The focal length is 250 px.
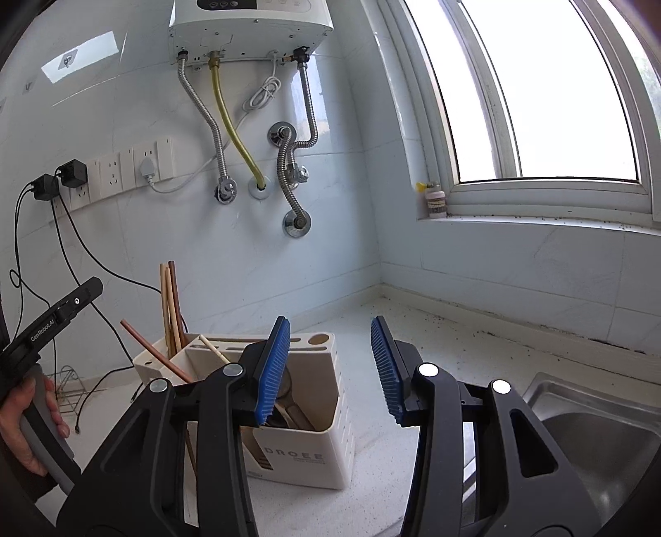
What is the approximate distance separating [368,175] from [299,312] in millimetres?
390

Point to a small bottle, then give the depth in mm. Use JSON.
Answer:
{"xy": [434, 200], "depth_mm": 508}

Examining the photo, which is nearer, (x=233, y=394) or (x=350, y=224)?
(x=233, y=394)

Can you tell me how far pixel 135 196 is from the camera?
39.0 centimetres

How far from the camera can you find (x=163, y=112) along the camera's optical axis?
1.258 ft

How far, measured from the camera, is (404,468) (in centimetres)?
20.2

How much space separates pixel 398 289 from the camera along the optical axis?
0.64 meters

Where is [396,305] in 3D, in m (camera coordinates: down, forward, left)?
(0.114, 0.626, -0.174)

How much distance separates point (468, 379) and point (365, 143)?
0.58 meters

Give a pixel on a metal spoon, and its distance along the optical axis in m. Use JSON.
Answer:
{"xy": [289, 397], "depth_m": 0.192}

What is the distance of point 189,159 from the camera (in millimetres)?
431

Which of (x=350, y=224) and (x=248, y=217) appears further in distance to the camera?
(x=350, y=224)

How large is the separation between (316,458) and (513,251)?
1.366 feet

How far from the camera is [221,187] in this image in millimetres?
451

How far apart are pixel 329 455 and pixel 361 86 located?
2.398 feet

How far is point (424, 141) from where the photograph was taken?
1.695 ft

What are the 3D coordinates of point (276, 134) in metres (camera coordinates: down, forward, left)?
(-0.279, 0.501, 0.115)

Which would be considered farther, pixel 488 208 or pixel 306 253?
pixel 306 253

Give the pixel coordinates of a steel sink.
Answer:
(595, 434)

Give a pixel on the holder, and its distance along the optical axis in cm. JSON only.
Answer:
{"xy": [306, 455], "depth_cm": 17.2}

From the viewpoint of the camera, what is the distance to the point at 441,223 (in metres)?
0.48

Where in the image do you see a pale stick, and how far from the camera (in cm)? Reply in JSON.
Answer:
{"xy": [213, 349], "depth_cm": 20.7}
